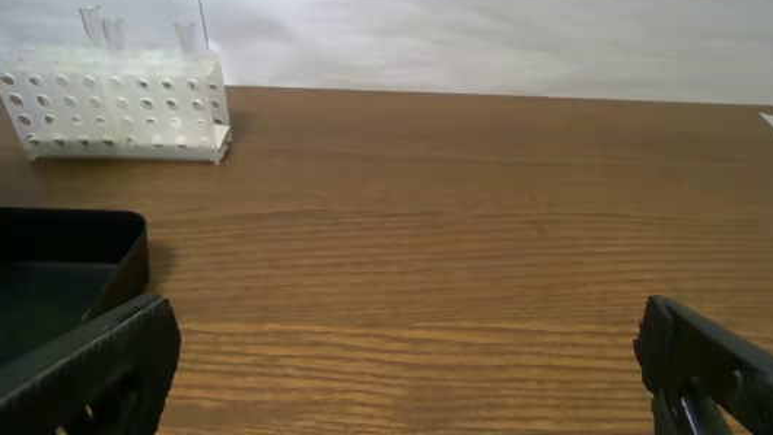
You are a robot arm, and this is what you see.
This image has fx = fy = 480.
[request] depth from camera for the rack located at <114, 105>
Report lengths in cm. Format: JSON
[reply] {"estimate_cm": 42.8}
[request] Tell me whether the jaws would still fall short of the tray located at <29, 273> once pushed 7.5 cm along their axis. Format: JSON
[reply] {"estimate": true}
[request] Does the rack located at <114, 105> sit on the left-hand side of the gripper in this picture? Format: JSON
[reply] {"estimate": true}
[request] Which direction, left or right, aligns the end effector with the tray located at <29, 273>? Format: JSON
[reply] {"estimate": "left"}
